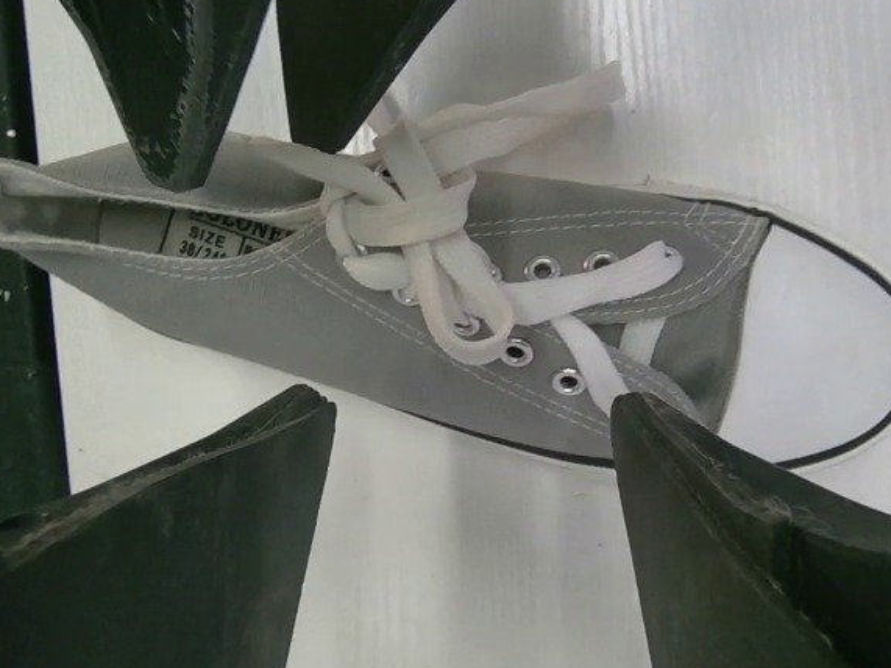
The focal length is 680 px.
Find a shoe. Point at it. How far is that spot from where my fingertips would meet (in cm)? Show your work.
Where the fingertips would meet: pixel (467, 407), depth ≈ 14.9 cm
Shoe: pixel (486, 297), depth ≈ 15.6 cm
Forward = object depth − fingertip depth = 15.6 − 14.9 = 0.7 cm
Right of the fingertips ≈ 0.4 cm
Down from the fingertips ≈ -2.5 cm
Distance = √(forward² + right² + down²) = √(0.7² + 0.4² + (-2.5)²) = 2.6 cm
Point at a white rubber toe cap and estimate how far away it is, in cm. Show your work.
Location: (826, 339)
Edges: (805, 456), (845, 259)
Span in pixels = √((845 − 805)² + (456 − 259)²) = 201 px
Actual span ≈ 5.5 cm
Depth = focal length × actual span ÷ span in pixels = 680 × 5.5 ÷ 201 = 18.6 cm
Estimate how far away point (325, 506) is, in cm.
23.5
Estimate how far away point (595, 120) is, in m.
0.218
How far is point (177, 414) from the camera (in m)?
0.237
